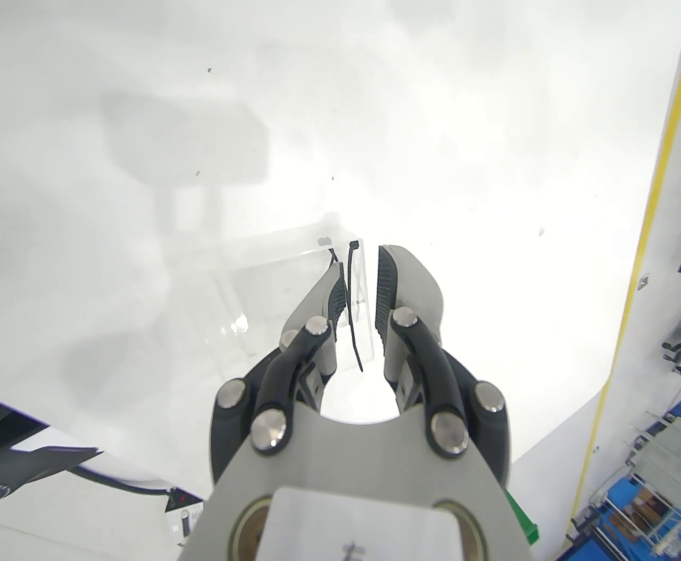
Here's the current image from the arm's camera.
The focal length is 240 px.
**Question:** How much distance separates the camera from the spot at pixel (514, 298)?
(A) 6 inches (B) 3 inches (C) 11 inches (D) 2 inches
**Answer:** C

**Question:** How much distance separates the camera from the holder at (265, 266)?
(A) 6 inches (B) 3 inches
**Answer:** A

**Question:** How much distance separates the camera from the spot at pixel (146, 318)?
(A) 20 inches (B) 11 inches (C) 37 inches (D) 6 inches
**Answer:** D

